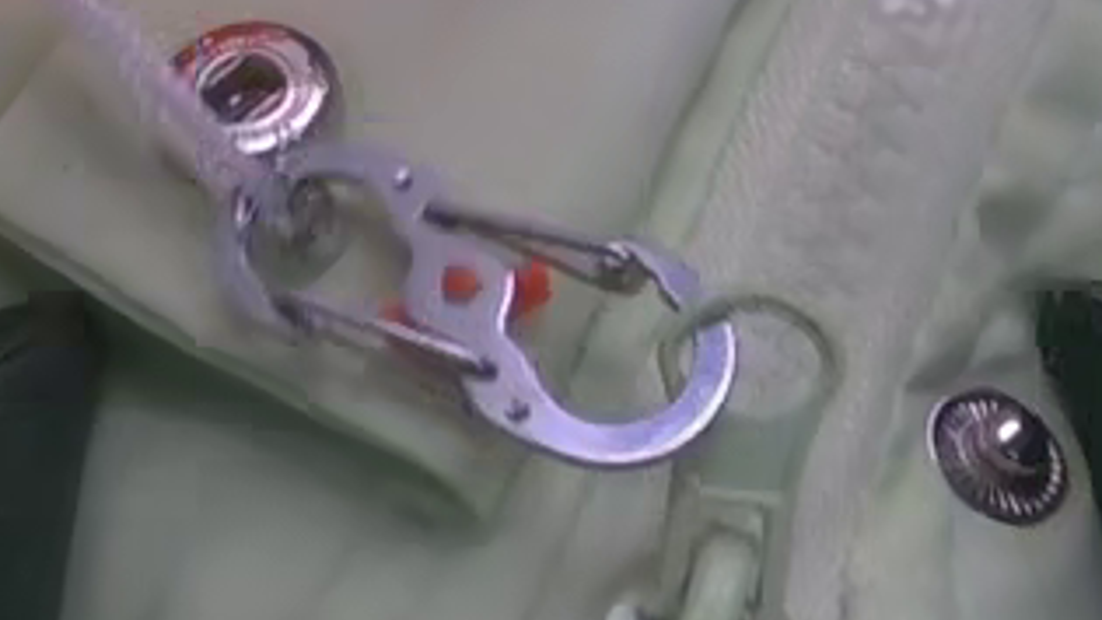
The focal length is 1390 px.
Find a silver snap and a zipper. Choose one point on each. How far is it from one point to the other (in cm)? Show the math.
Silver snap: pixel (998, 453), depth ~ 9.7 cm
Zipper: pixel (851, 162), depth ~ 10.1 cm
Gap in the image plane ~ 2.3 cm
Depth gap = 10.1 - 9.7 = 0.4 cm
Total distance = sqrt(gap in the image plane**2 + depth gap**2) = sqrt(2.3**2 + 0.4**2) = 2.3 cm
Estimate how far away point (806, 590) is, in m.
0.088
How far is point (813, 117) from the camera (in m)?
0.102
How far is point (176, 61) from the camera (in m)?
0.098
